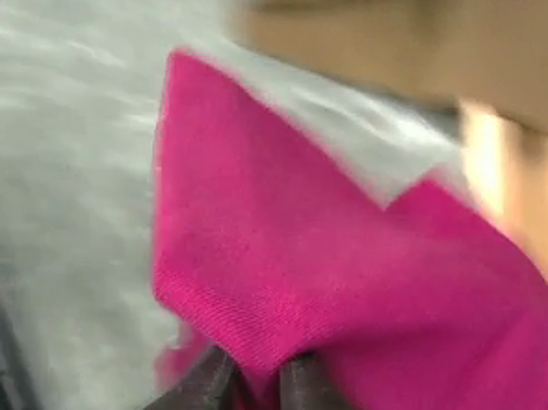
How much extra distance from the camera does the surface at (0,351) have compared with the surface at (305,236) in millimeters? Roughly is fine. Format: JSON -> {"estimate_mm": 294}
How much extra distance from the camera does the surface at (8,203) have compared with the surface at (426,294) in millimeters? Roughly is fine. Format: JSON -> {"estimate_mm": 315}
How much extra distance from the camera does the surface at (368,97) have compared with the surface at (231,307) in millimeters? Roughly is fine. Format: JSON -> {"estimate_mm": 262}
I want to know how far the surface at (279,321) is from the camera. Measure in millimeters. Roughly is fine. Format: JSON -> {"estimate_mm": 131}
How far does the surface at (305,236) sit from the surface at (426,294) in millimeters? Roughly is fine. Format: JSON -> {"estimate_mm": 28}
